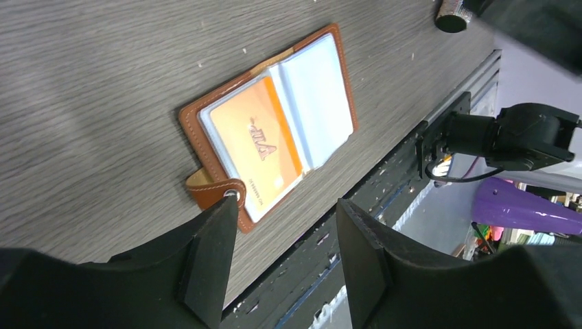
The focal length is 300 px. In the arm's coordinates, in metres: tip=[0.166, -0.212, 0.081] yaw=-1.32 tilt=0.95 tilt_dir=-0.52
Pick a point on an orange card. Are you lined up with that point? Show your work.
Orange card: at (249, 120)
Going straight down, the gripper lands at: (238, 184)
Error right in the picture ≈ 0.024 m
Error up in the picture ≈ 0.034 m
Picture right, in the arm's axes = (cos(yaw), sin(yaw)) = (cos(-1.32), sin(-1.32)) = (0.248, -0.969)
Picture up, in the arm's axes = (-sin(yaw), cos(yaw)) = (0.969, 0.248)
Move = error right × picture right + error up × picture up = 0.024 × (0.248, -0.969) + 0.034 × (0.969, 0.248) = (0.039, -0.015) m
Target = tip + move = (0.166, -0.212) + (0.039, -0.015) = (0.205, -0.227) m
Length of the move = √(0.039² + (-0.015)²) = 0.042 m
Lined up (within 0.02 m)? 0.042 ≥ 0.02, so no
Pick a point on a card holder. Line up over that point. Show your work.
Card holder: at (311, 94)
Going straight down, the gripper lands at: (238, 184)
Error right in the picture ≈ 0.085 m
Error up in the picture ≈ 0.051 m
Picture right, in the arm's axes = (cos(yaw), sin(yaw)) = (cos(-1.32), sin(-1.32)) = (0.248, -0.969)
Picture up, in the arm's axes = (-sin(yaw), cos(yaw)) = (0.969, 0.248)
Move = error right × picture right + error up × picture up = 0.085 × (0.248, -0.969) + 0.051 × (0.969, 0.248) = (0.070, -0.070) m
Target = tip + move = (0.166, -0.212) + (0.070, -0.070) = (0.236, -0.282) m
Length of the move = √(0.070² + (-0.070)²) = 0.099 m
Already lined up (within 0.02 m)? 0.099 ≥ 0.02, so no
